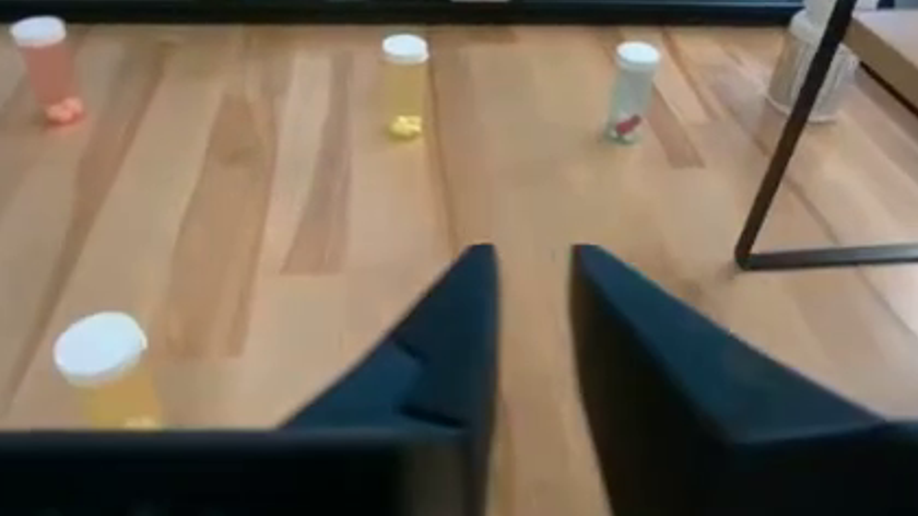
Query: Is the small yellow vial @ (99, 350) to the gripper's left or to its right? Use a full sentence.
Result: To grasp the small yellow vial @ (99, 350), the jaws have to slide left.
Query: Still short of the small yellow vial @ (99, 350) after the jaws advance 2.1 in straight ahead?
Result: yes
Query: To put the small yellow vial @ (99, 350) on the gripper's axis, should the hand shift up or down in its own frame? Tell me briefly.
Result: Move down.
